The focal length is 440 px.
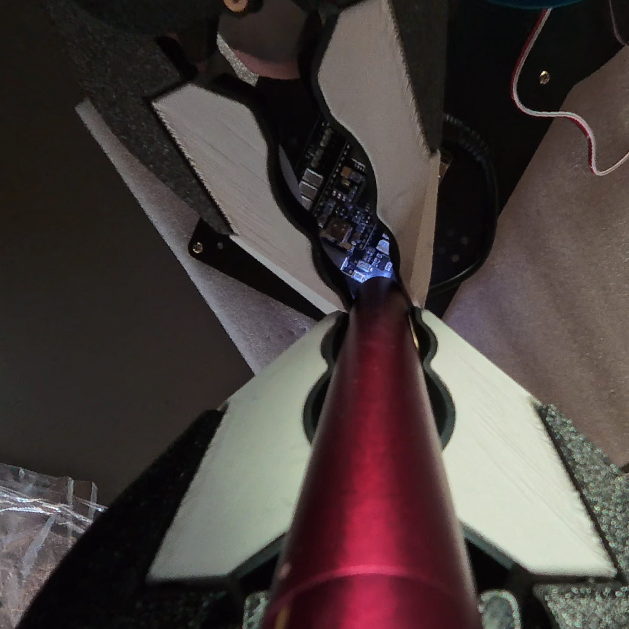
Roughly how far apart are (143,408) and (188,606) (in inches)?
8.71

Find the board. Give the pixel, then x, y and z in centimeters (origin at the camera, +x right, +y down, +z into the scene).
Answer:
(337, 201), at (1.3, -4.7, 19.9)

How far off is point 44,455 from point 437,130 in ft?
0.90

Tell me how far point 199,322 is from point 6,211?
4.19 inches

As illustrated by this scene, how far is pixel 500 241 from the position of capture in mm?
226

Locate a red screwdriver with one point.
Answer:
(371, 550)

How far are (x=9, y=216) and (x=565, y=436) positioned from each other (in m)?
0.28

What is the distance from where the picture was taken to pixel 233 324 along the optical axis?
25.1 centimetres

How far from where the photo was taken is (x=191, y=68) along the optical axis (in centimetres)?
13.6

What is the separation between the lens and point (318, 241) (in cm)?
15.8

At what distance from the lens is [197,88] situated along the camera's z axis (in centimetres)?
13.1

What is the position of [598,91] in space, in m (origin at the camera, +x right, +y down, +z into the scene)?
(0.141, -0.108, 0.211)

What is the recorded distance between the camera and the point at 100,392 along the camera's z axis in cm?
26.8

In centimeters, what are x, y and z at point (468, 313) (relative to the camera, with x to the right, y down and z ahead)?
(8.6, 0.1, 23.3)

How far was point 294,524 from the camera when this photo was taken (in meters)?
0.05

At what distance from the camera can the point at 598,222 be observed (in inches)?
8.59

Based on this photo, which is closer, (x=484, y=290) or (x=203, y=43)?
(x=203, y=43)
